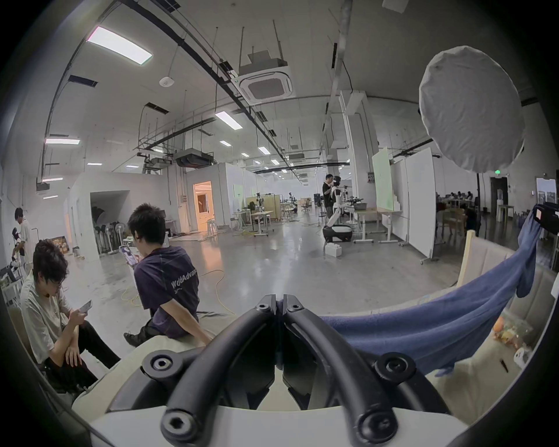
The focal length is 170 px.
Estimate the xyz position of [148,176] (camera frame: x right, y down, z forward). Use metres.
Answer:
(-5.517, -2.019, 5.360)

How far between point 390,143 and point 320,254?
5951 mm

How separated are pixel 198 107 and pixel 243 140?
113.59 inches

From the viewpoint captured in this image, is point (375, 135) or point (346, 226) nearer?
point (346, 226)

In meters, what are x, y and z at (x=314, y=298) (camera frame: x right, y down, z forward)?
(0.399, 0.842, 1.733)

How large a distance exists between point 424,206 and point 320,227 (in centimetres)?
351.6

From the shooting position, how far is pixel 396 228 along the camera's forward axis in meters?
3.271

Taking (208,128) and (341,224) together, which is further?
(208,128)

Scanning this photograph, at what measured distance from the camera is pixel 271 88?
2.396 metres

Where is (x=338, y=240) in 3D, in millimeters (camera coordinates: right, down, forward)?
(1371, 390, 3720)

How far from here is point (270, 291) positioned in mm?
2002

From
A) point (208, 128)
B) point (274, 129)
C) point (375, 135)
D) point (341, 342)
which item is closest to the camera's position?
point (341, 342)

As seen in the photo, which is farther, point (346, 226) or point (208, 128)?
point (208, 128)

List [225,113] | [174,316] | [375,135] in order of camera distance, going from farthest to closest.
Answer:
[375,135] > [225,113] > [174,316]

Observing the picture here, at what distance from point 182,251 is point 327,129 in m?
7.132

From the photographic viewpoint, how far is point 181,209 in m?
6.506

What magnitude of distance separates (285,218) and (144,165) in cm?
652.8

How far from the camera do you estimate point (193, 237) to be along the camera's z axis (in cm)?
591.6

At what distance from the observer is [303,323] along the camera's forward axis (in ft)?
0.235

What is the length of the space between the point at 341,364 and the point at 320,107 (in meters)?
7.065

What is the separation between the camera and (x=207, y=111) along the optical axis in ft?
13.793

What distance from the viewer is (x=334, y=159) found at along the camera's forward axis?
21.157ft

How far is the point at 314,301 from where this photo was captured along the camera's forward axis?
1679 mm
